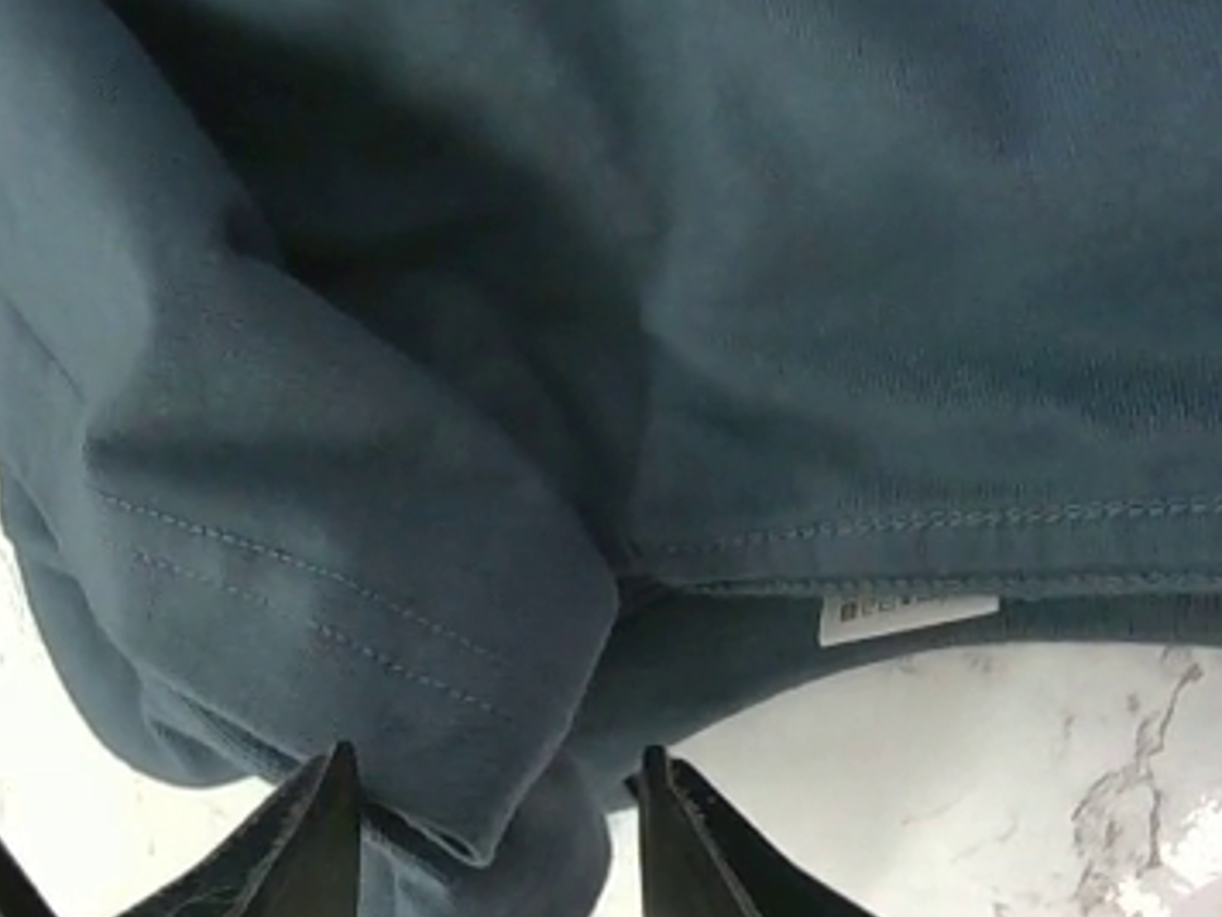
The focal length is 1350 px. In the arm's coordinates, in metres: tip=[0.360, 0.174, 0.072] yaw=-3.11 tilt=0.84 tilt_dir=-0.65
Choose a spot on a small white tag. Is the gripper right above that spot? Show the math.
Small white tag: at (849, 616)
Spot straight below the gripper: (582, 747)
Gap right in the image ≈ 0.013 m
Gap up in the image ≈ 0.009 m
Image right, in the arm's axes = (cos(yaw), sin(yaw)) = (cos(-3.11), sin(-3.11)) = (-1.000, -0.032)
Image up, in the arm's axes = (-sin(yaw), cos(yaw)) = (0.032, -1.000)
Move = gap right × image right + gap up × image up = 0.013 × (-1.000, -0.032) + 0.009 × (0.032, -1.000) = (-0.013, -0.009) m
New position = tip + move = (0.360, 0.174) + (-0.013, -0.009) = (0.347, 0.165) m
Length of the move = √((-0.013)² + (-0.009)²) = 0.016 m
Lined up (within 0.02 m)? 0.016 < 0.02, so yes
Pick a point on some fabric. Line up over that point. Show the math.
Fabric: at (513, 238)
Spot straight below the gripper: (582, 747)
Gap right in the image ≈ -0.039 m
Gap up in the image ≈ 0.054 m
Image right, in the arm's axes = (cos(yaw), sin(yaw)) = (cos(-3.11), sin(-3.11)) = (-1.000, -0.032)
Image up, in the arm's axes = (-sin(yaw), cos(yaw)) = (0.032, -1.000)
Move = gap right × image right + gap up × image up = -0.039 × (-1.000, -0.032) + 0.054 × (0.032, -1.000) = (0.041, -0.053) m
New position = tip + move = (0.360, 0.174) + (0.041, -0.053) = (0.401, 0.121) m
Length of the move = √(0.041² + (-0.053)²) = 0.067 m
Already lined up (within 0.02 m)? 0.067 ≥ 0.02, so no
